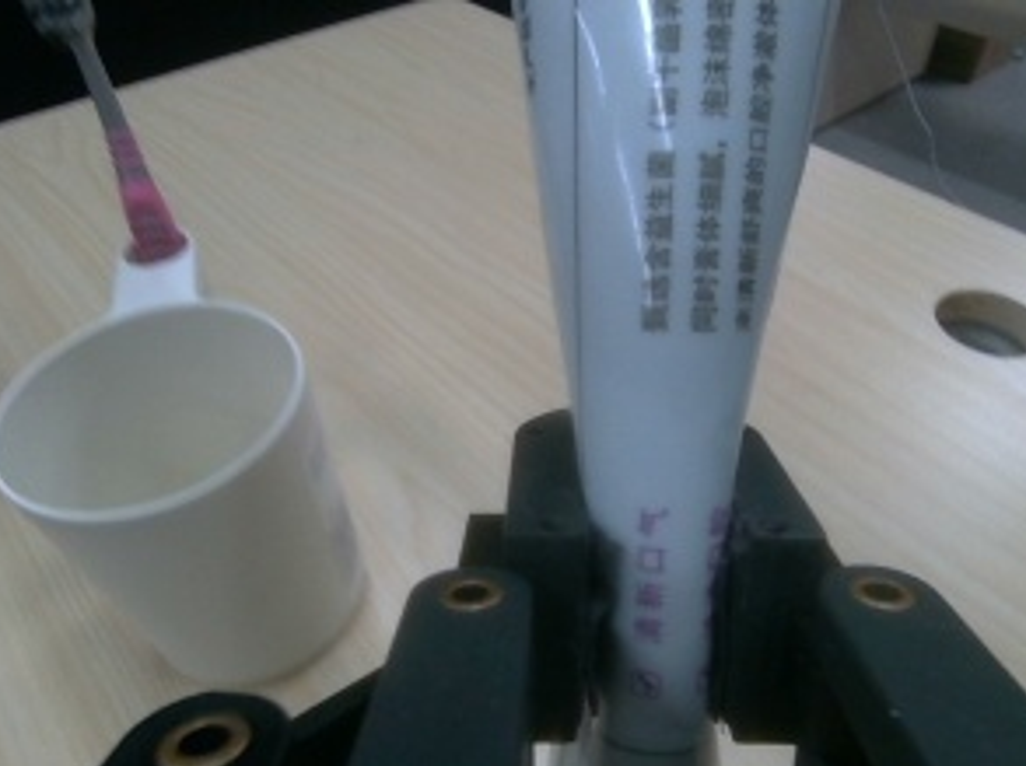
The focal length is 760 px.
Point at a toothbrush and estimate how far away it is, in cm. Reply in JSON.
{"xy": [166, 239], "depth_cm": 23.7}
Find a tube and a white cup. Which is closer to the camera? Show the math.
Tube: at (670, 82), depth: about 5.8 cm
White cup: at (155, 452), depth: about 23.8 cm
Depths: 5.8 < 23.8
Closer: tube
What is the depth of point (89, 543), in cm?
17.5
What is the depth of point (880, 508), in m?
0.287
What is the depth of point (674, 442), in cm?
7.2
